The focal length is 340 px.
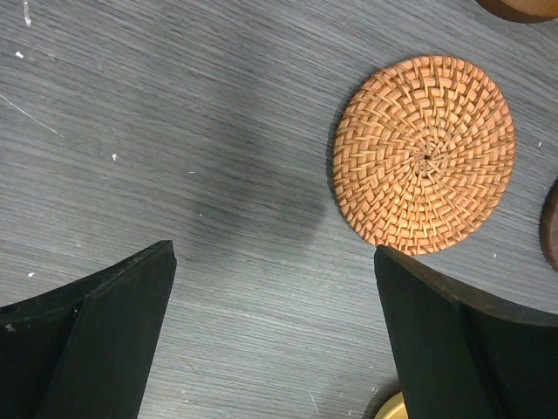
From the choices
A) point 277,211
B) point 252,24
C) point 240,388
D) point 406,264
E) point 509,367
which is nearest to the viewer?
point 509,367

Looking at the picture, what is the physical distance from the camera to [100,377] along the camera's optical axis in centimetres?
8.7

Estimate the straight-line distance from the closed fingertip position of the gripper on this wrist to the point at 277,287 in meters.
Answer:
0.05

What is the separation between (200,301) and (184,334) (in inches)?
0.86

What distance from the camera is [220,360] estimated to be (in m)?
0.20

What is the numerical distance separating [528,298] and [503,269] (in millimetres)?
33

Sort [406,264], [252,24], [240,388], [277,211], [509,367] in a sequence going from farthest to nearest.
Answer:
[240,388], [277,211], [252,24], [406,264], [509,367]

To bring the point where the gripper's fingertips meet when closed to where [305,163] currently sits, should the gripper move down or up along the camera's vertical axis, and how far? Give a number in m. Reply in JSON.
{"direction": "up", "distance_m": 0.041}

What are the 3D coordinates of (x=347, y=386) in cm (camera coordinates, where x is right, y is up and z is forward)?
(4.3, -11.2, 21.6)

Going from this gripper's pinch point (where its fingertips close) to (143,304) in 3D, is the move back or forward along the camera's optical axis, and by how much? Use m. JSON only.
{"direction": "back", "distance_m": 0.036}

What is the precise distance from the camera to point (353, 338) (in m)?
0.21

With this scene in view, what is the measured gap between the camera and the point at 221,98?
0.536 ft

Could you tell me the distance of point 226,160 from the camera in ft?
0.56

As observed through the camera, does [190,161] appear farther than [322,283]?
No

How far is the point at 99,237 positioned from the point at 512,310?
0.558 ft

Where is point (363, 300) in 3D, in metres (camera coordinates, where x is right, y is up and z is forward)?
(0.050, -0.053, 0.203)

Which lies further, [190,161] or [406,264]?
[190,161]

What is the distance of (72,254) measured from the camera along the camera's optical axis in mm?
169

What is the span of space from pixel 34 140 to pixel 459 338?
18.2 cm

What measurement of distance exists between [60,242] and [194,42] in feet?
0.38

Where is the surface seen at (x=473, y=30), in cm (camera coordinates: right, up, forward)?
(10.1, 9.3, 17.6)

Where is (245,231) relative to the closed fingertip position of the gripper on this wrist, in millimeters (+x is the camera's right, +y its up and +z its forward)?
(-16, 6, 31)

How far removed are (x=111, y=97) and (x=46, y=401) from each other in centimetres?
12.8

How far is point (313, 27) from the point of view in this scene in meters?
0.16

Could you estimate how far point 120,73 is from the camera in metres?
0.15

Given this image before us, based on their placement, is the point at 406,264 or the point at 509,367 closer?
the point at 509,367

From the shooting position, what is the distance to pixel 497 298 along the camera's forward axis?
89 mm
